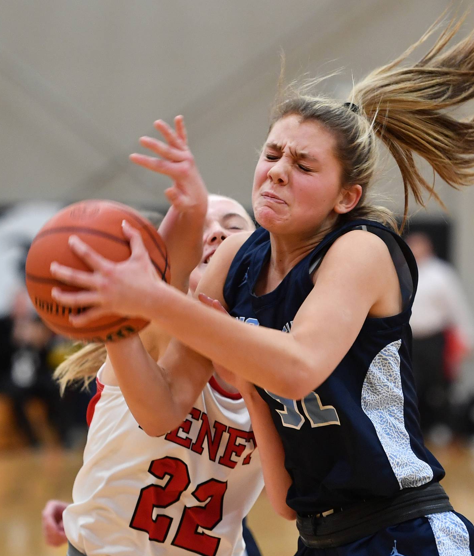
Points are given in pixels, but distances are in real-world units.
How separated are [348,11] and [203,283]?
1741cm

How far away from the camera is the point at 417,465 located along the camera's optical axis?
406 cm

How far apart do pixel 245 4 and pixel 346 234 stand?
58.5 ft

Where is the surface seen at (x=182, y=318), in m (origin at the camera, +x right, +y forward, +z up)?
(-0.12, 3.27, -0.09)

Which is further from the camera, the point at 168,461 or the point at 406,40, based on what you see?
the point at 406,40

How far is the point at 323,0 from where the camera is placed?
70.7 ft

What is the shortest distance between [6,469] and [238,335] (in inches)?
501

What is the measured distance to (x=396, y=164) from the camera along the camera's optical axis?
507 cm

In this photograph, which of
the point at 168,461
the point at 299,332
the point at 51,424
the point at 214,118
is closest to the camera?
the point at 299,332

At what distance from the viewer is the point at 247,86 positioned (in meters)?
21.3

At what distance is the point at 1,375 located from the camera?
18.1 meters

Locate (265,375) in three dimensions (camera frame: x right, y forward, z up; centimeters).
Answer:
(6, 331, -22)

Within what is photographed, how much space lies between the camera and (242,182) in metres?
21.3

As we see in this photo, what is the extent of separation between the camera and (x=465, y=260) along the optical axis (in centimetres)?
2189

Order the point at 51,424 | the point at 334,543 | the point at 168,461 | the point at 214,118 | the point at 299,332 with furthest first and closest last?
the point at 214,118 → the point at 51,424 → the point at 168,461 → the point at 334,543 → the point at 299,332

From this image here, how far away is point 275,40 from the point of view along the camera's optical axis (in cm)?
2140

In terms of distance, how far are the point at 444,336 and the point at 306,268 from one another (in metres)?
14.6

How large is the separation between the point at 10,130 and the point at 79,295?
1727 centimetres

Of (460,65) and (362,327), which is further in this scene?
(460,65)

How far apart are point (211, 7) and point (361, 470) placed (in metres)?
17.8

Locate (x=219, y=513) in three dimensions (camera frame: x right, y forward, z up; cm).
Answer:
(-6, 503, -79)

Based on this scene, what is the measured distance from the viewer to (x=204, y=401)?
16.6 feet
